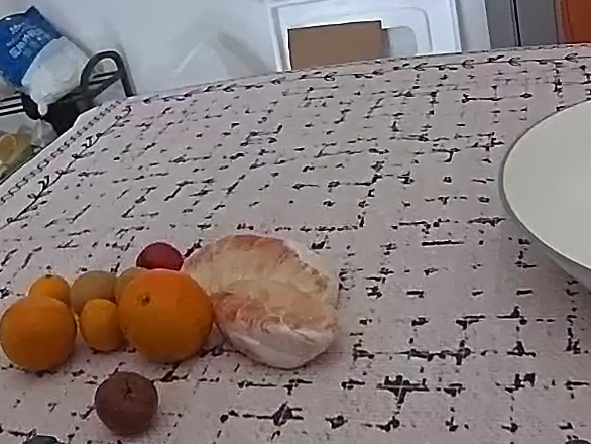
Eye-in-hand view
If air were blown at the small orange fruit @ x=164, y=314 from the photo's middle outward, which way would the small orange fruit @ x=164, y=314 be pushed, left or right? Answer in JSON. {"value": "left"}
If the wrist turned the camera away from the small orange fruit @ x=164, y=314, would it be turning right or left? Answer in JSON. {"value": "right"}
